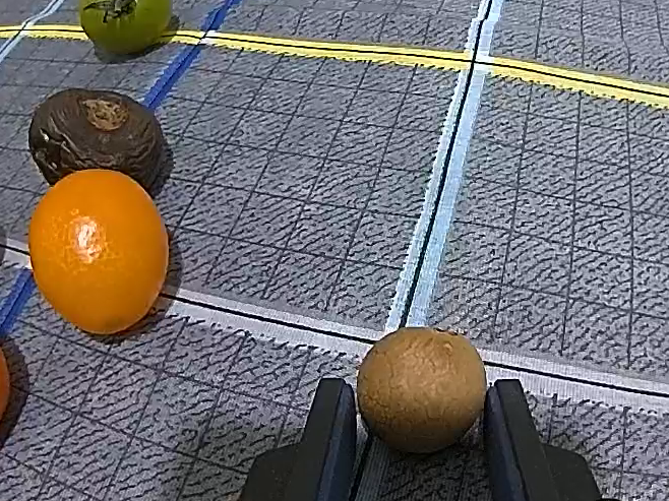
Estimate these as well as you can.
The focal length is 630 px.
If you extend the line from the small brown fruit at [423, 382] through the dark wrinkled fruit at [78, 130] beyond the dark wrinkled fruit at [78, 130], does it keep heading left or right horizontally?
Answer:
left
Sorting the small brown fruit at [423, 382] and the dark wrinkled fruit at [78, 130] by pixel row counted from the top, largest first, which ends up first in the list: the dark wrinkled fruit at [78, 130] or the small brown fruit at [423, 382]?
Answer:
the small brown fruit
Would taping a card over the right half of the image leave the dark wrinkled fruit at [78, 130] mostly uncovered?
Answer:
yes
